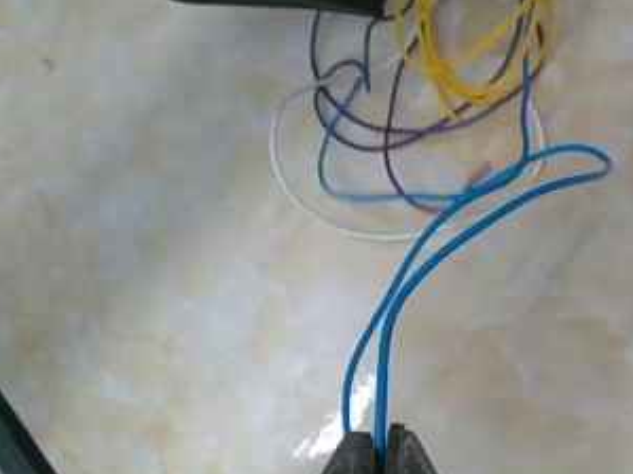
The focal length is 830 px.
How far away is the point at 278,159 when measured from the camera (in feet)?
1.11

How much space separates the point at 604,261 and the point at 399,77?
0.11 metres

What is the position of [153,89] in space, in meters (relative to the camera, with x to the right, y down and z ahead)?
(-0.070, -0.063, 0.382)

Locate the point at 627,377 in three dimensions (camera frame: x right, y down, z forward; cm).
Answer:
(9.6, 4.3, 24.5)

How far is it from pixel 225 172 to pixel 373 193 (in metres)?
0.07

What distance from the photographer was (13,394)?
1.186 ft

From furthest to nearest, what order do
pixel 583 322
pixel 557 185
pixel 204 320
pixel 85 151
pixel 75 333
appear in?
pixel 85 151 → pixel 75 333 → pixel 204 320 → pixel 557 185 → pixel 583 322

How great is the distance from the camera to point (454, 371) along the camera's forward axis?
272mm

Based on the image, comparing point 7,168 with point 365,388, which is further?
point 7,168

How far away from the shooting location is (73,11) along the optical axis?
1.397 ft

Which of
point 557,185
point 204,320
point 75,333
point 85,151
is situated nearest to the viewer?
point 557,185

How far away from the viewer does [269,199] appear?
0.33 m

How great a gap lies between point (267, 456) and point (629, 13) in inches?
7.90

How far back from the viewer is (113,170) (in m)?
0.38

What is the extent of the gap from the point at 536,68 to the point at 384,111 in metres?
0.06

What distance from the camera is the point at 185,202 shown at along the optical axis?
35.2cm

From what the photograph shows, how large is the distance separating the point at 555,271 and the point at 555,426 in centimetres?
5.1

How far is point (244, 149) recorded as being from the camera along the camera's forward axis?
0.35 metres

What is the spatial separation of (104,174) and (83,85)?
51mm

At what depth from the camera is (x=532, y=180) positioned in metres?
0.28

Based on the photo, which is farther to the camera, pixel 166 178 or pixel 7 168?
pixel 7 168

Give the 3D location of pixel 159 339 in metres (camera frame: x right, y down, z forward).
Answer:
(-0.061, 0.041, 0.334)

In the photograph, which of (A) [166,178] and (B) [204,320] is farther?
(A) [166,178]
